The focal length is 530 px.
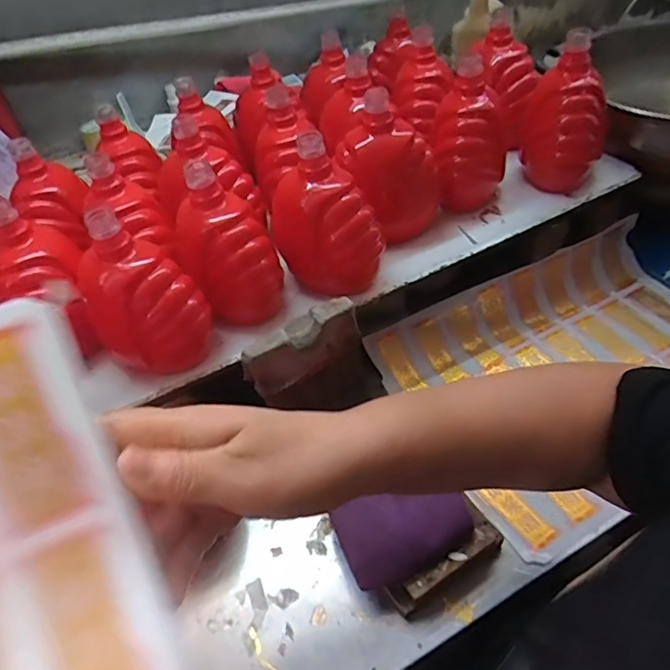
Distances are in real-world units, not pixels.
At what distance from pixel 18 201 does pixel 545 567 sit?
2.215 ft

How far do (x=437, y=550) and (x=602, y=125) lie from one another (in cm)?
53.6

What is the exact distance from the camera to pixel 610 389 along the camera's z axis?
13.90 inches

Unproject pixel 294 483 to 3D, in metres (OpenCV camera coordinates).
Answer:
(-0.020, 0.073, 0.260)

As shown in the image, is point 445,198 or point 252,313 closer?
point 252,313

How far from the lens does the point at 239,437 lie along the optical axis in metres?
0.251

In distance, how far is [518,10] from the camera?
1.455 m

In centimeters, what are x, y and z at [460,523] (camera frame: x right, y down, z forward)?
(11.5, 17.3, 48.1)

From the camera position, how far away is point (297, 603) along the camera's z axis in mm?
496

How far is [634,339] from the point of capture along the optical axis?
655 mm

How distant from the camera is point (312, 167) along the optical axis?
0.516 metres

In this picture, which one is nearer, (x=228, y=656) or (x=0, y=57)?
(x=228, y=656)

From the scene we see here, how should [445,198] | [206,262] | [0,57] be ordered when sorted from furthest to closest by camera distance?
[0,57], [445,198], [206,262]

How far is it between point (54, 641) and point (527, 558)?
408 mm

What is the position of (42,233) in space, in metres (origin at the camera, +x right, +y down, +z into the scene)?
(-0.302, -0.105, 0.542)

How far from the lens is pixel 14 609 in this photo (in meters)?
0.223

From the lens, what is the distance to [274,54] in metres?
1.070

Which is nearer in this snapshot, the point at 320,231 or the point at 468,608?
the point at 468,608

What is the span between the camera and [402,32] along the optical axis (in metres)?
0.782

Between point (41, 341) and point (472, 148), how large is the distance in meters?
0.513

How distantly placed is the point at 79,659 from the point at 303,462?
4.80 inches

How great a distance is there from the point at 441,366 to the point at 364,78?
364 mm

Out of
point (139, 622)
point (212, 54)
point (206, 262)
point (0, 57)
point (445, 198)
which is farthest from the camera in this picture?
point (212, 54)
